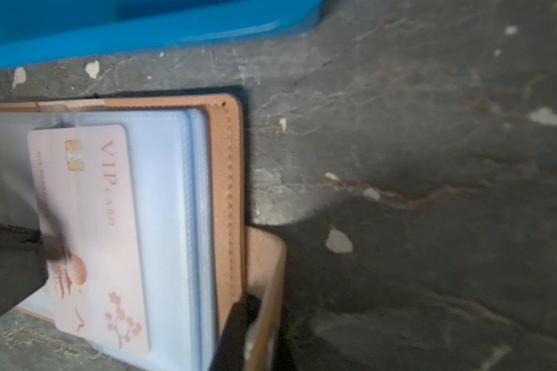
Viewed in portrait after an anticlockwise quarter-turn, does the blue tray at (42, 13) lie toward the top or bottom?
bottom

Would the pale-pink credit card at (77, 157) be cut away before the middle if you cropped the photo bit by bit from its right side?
no

